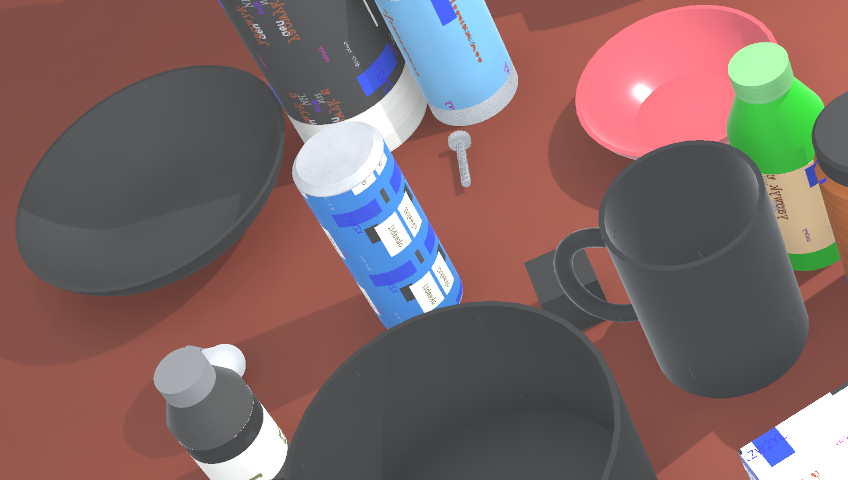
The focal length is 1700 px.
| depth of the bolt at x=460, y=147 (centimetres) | 106 |
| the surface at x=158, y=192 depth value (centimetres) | 115 |
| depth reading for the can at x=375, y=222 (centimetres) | 91 |
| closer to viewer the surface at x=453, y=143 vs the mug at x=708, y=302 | mug at x=708, y=302 |
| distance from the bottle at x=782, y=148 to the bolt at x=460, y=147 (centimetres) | 27 |
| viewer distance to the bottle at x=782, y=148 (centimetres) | 85 |
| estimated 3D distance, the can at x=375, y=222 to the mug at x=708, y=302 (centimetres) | 19 |
